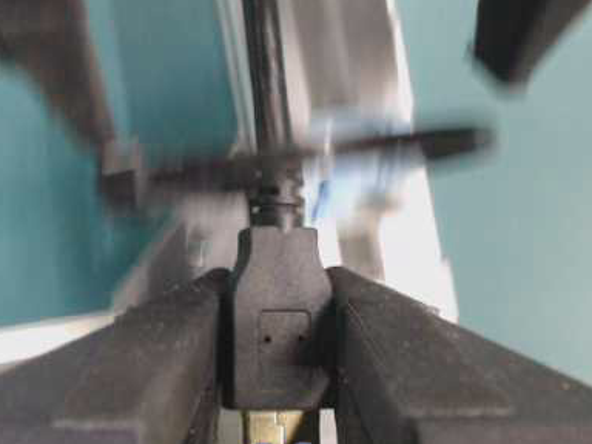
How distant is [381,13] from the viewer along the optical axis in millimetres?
177

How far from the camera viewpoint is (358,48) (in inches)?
6.92

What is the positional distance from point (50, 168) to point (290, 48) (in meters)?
0.057

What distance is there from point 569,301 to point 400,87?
6.7cm

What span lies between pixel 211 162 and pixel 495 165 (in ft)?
0.348

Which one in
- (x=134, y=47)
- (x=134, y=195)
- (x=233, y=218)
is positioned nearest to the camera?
(x=134, y=195)

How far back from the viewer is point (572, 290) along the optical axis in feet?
0.696

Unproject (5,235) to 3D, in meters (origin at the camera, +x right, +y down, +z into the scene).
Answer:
(-0.058, 0.003, 0.195)

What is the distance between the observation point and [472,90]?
0.693ft

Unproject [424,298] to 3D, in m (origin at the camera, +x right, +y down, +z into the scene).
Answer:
(0.023, 0.014, 0.178)

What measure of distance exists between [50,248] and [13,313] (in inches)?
2.16

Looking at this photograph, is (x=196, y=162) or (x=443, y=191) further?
(x=443, y=191)

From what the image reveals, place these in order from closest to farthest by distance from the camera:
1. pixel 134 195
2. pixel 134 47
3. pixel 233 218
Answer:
pixel 134 195 < pixel 233 218 < pixel 134 47

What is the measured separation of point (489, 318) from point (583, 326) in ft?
0.266

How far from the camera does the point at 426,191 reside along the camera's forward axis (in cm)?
20.8

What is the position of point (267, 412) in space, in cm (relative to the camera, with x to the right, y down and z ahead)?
(-0.4, 2.4, 12.5)

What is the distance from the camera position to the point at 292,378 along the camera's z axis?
0.124 metres

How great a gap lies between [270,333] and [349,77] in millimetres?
66

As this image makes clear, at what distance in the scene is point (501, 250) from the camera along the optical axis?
21.0 cm

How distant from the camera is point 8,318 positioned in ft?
0.459

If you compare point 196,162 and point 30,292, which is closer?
point 196,162

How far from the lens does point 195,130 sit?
0.661 ft

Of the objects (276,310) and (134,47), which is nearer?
(276,310)
